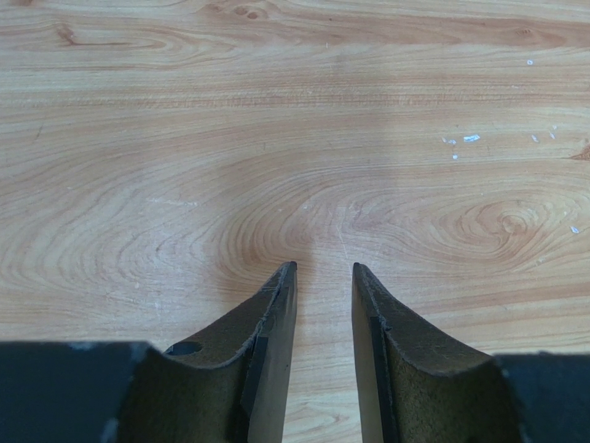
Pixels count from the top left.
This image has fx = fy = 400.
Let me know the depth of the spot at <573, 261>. 20.6 cm
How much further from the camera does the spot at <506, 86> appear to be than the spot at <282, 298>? 9.3 cm
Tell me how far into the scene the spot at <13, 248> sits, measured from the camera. 16.7 cm
